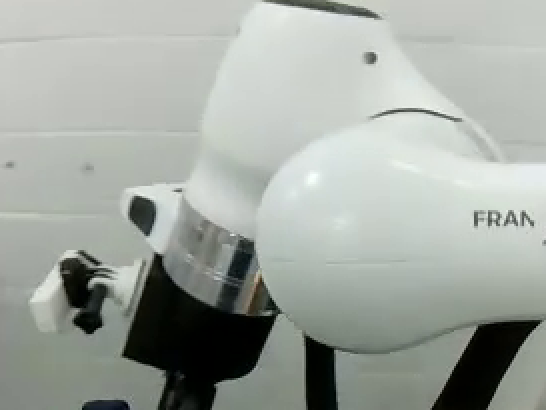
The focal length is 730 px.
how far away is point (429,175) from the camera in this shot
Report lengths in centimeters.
27 cm
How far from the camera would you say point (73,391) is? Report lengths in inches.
71 in
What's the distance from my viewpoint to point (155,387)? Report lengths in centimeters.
178 cm
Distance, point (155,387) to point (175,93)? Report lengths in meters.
0.78 m
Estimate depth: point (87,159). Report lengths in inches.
58 in
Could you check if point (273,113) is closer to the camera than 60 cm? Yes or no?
Yes
